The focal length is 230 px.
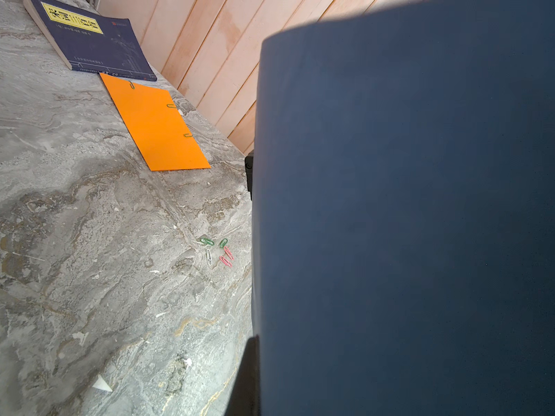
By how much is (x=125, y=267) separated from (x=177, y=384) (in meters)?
0.143

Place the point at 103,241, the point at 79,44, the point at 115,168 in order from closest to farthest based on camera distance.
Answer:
the point at 103,241, the point at 115,168, the point at 79,44

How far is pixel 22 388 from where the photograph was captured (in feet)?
0.569

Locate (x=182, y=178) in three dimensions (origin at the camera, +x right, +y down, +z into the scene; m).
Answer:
(-0.181, -0.052, 0.431)

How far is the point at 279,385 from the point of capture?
2.57 inches

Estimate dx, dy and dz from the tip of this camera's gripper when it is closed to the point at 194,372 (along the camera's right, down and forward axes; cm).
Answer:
(-9.5, 13.7, 18.1)

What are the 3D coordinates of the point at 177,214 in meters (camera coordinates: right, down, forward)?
(-0.169, 0.011, 0.378)

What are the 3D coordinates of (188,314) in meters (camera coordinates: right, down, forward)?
(-0.122, 0.136, 0.306)

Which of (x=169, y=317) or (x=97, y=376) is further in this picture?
(x=169, y=317)

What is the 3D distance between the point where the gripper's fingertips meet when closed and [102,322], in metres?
0.237

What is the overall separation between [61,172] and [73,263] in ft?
0.392

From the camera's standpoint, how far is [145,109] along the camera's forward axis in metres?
0.449

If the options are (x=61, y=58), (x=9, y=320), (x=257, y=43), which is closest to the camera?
(x=9, y=320)

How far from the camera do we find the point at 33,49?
0.340 metres

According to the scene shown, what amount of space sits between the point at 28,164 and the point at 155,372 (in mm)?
273

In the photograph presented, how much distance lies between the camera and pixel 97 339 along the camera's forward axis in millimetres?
224

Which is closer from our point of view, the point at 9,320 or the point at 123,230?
the point at 9,320

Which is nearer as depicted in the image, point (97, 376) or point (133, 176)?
point (97, 376)

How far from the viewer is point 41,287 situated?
0.212m

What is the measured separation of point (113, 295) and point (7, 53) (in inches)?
14.19

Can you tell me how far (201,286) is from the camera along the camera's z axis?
342mm

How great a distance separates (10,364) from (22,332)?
2.3 centimetres

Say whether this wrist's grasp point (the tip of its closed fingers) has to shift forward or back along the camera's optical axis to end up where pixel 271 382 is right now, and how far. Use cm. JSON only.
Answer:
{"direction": "back", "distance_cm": 3.2}

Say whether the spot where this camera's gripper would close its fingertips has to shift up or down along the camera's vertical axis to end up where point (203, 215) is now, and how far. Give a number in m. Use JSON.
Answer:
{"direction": "up", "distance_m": 0.039}

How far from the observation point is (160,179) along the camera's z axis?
390mm

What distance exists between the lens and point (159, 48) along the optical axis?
1.925 feet

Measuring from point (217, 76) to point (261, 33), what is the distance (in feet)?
0.478
